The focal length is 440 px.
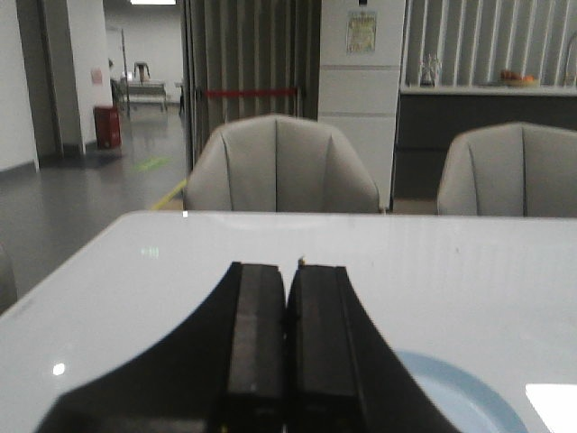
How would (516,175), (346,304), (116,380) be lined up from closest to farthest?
(116,380) < (346,304) < (516,175)

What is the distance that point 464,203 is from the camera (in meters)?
1.033

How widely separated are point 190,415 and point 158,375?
0.41 inches

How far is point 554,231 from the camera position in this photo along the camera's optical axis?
0.846m

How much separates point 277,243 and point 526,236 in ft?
1.494

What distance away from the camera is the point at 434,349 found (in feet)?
1.552

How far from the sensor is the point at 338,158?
1.152 meters

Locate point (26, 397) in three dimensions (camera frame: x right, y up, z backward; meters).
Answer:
(-0.233, -0.178, -0.394)

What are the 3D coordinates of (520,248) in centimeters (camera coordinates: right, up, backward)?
(39.2, -8.8, -75.6)

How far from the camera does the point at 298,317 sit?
0.302 feet

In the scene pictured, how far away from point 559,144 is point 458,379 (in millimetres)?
870

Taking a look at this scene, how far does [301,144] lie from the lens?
118.6cm

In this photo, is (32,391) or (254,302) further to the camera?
(32,391)

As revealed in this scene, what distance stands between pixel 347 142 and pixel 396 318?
2.374 ft

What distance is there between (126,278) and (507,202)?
886 mm

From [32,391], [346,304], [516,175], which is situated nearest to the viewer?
[346,304]

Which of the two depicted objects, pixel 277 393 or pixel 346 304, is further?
pixel 346 304

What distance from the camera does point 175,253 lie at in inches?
28.00

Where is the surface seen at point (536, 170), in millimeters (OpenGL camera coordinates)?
(601, 64, -1082)

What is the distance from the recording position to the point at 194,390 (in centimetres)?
6.9

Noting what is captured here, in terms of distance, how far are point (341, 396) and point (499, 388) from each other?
0.420 m

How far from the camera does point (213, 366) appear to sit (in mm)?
75

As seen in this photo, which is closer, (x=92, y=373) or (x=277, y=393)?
(x=277, y=393)
